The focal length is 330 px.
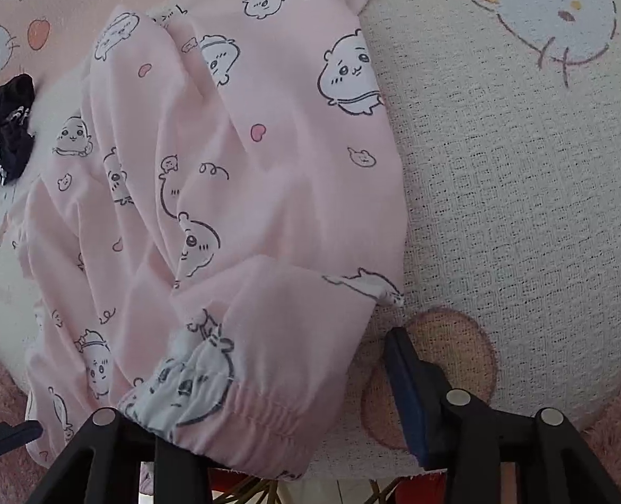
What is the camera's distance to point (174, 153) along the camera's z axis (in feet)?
0.455

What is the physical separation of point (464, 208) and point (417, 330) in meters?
0.049

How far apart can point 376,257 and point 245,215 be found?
0.051 metres

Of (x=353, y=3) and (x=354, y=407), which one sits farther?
(x=353, y=3)

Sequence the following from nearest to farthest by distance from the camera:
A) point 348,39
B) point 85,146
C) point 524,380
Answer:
point 524,380 < point 348,39 < point 85,146

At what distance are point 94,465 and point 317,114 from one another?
136mm

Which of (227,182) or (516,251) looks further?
(227,182)

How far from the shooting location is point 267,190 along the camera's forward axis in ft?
0.398

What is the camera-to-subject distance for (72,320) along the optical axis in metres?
0.159

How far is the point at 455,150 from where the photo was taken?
117 mm

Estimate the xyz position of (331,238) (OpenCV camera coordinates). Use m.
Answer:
(0.007, -0.005, 0.112)

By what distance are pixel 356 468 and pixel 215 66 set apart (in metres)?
0.195

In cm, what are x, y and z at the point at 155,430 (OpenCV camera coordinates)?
(-3.5, 4.0, 5.9)

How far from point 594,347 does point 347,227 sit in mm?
111

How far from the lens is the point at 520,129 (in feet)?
0.353

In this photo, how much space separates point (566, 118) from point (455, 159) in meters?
0.060

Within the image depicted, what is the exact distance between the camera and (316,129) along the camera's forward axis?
4.76 inches

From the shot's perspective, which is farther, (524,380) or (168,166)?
(168,166)

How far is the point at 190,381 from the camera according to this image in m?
0.068

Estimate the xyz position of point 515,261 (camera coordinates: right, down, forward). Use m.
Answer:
(0.076, 0.004, 0.103)

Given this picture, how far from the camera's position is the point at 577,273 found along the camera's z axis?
0.305 ft

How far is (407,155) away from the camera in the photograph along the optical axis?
0.123 meters

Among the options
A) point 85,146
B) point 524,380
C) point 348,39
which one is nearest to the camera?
point 524,380
